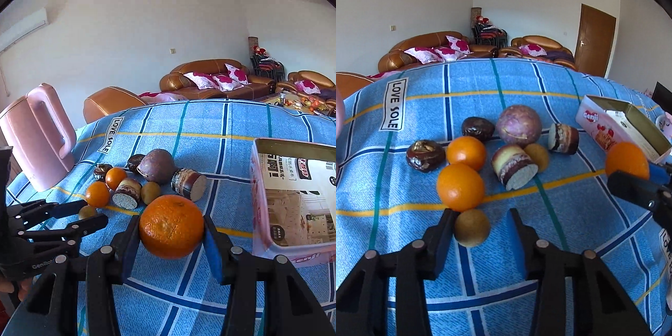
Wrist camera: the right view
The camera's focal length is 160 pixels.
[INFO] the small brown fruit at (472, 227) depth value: 102 mm
